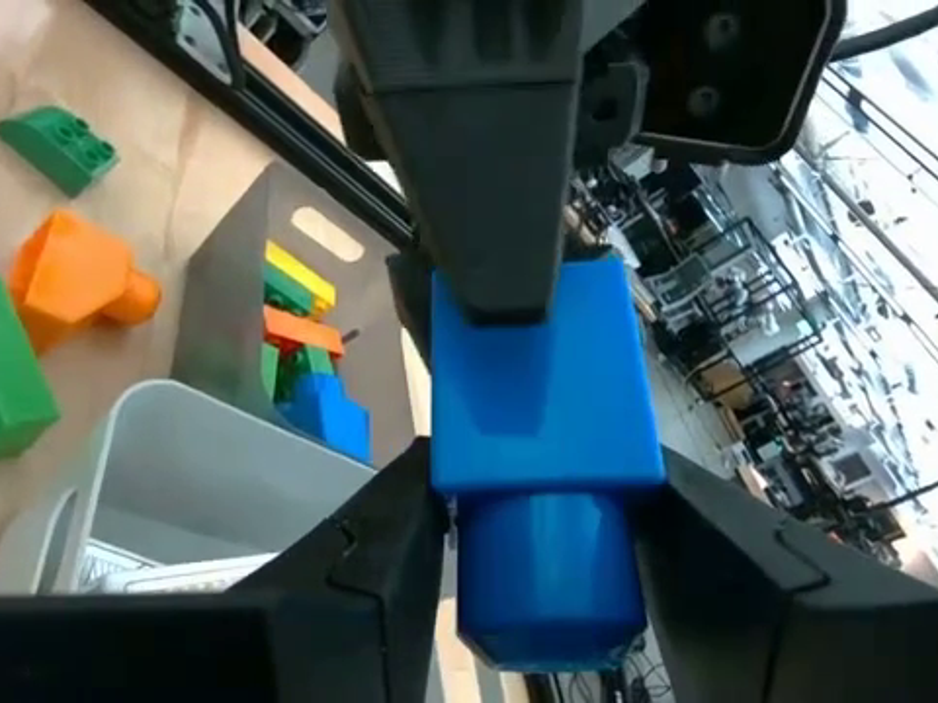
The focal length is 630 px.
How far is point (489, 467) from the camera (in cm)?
8.3
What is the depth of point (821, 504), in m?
2.590
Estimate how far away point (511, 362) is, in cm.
9.0
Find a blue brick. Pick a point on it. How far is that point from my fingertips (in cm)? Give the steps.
Where the fingertips would meet: at (531, 463), depth: about 10.9 cm
Blue brick: at (321, 411), depth: about 30.9 cm
Ahead = object depth - fingertip depth = 30.9 - 10.9 = 20.0 cm
Right of the fingertips: about -8.3 cm
Down from the fingertips: about 0.8 cm
Total distance = sqrt(ahead^2 + right^2 + down^2) = sqrt(20.0^2 + (-8.3)^2 + 0.8^2) = 21.7 cm
